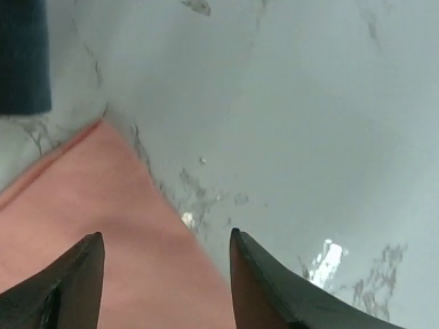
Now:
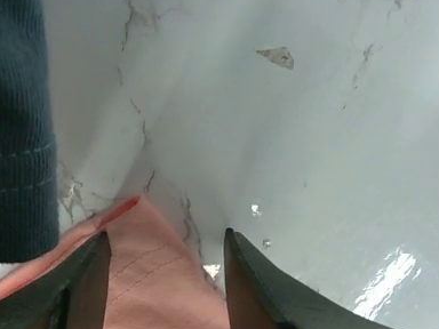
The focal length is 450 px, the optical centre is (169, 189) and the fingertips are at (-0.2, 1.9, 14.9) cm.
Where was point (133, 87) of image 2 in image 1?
[85, 34]
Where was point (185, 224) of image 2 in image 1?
[136, 147]
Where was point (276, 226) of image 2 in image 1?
[208, 149]
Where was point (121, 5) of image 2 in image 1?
out of view
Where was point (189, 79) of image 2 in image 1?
[131, 27]
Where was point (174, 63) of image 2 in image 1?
[117, 13]
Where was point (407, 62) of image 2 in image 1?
[294, 8]
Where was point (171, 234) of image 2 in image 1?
[127, 152]
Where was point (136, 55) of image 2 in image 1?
[87, 7]
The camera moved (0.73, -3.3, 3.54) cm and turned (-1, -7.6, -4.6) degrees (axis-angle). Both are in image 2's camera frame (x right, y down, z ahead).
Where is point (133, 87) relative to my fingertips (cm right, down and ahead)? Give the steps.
Match in image 1: (85, 34)
Lens distortion: small
Corrected for the turn = (85, 34) rotated by (1, 7.6, 4.6) degrees = (158, 24)
Shift in y = 24 - 87 = -63 px
Pixels from centre = 24 - 189 = -165 px
Depth = (focal length * move down - pixels from centre * move ahead) / shift = (450 * (-3.3) - (-165) * 3.54) / (-63) = (-1485 - (-584.1)) / (-63) = -900.9 / (-63) = 14.3 cm
Right of the camera = (x - centre x) * depth / focal length = (133 - 169) * 14.3 / 450 = -1.1 cm
Down from the camera = (y - centre y) * depth / focal length = (87 - 189) * 14.3 / 450 = -3.2 cm
From the fingertips = (right, down, depth) - fingertips = (-1.1, -3.2, 14.3) - (-0.2, 1.9, 14.9) = (-0.9, -5.1, -0.6) cm
Between the fingers? no
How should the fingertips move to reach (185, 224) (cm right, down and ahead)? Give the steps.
Match in image 1: (136, 147)
Lens distortion: small
Corrected for the turn = (136, 147) rotated by (1, 7.6, 4.6) degrees = (200, 139)
Shift in y = 139 - 224 = -85 px
Pixels from centre = 139 - 189 = -50 px
Depth = (focal length * move down - pixels from centre * move ahead) / shift = (450 * (-3.3) - (-50) * 3.54) / (-85) = (-1485 - (-177)) / (-85) = -1308 / (-85) = 15.4 cm
Right of the camera = (x - centre x) * depth / focal length = (185 - 169) * 15.4 / 450 = 0.5 cm
Down from the camera = (y - centre y) * depth / focal length = (224 - 189) * 15.4 / 450 = 1.2 cm
From the fingertips = (right, down, depth) - fingertips = (0.5, 1.2, 15.4) - (-0.2, 1.9, 14.9) = (0.7, -0.7, 0.5) cm
Between the fingers? maybe
